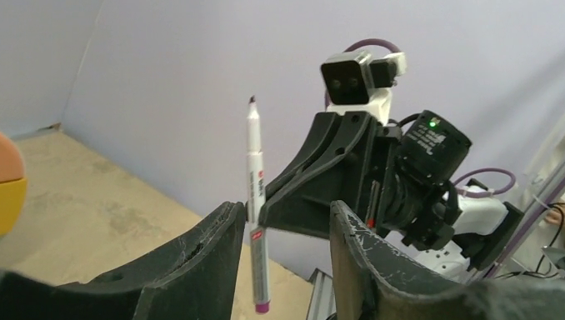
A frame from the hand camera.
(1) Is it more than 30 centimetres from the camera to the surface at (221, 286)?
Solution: No
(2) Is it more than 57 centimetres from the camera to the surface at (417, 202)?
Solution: No
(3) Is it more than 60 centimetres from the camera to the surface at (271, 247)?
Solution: Yes
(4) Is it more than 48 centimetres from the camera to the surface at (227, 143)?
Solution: Yes
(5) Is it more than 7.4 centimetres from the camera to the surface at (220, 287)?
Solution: Yes
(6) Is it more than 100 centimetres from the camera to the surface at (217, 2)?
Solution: No
